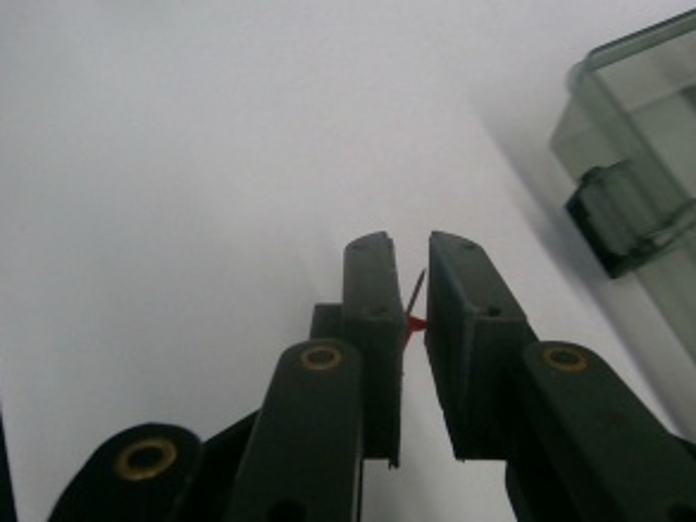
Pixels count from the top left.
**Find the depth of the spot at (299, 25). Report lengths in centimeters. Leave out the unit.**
20

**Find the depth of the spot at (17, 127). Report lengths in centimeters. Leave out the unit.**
19

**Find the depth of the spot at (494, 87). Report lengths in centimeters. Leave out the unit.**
18

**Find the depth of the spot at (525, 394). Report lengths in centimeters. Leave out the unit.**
7

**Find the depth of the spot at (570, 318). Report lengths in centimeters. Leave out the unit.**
15

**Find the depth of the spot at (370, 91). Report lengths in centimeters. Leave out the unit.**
18

